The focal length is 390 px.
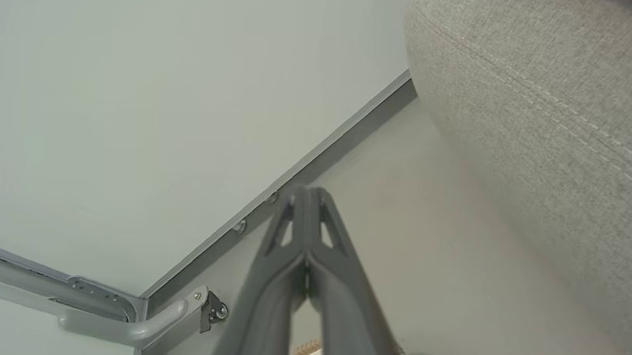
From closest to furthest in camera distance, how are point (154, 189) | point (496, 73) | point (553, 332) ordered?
point (496, 73) → point (553, 332) → point (154, 189)

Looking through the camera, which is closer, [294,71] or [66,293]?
[294,71]

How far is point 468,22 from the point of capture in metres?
0.263

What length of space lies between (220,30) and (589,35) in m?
0.487

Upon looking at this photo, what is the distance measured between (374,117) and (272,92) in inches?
9.52

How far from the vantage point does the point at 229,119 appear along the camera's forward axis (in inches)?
25.79

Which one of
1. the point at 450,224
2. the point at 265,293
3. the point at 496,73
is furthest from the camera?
the point at 450,224

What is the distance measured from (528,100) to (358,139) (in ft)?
1.874

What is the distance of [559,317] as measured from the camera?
0.430 m

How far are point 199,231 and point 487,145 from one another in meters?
0.659

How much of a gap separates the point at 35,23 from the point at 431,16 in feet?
1.690

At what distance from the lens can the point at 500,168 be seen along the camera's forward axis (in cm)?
26.1

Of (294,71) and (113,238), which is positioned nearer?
(294,71)

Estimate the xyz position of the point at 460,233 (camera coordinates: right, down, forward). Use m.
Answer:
(0.201, 0.078, 0.549)

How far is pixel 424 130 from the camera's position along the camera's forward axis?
0.686 metres

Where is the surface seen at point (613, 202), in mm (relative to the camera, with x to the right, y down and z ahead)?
(133, 11, 177)

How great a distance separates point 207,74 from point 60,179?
0.328 metres

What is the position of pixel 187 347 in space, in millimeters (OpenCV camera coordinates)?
(-271, 360, 799)

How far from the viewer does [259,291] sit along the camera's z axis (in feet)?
0.229

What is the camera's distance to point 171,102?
61.0cm

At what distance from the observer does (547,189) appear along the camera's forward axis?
216 mm

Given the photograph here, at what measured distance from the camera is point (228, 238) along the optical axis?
90.7 centimetres

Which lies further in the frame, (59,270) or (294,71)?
(59,270)
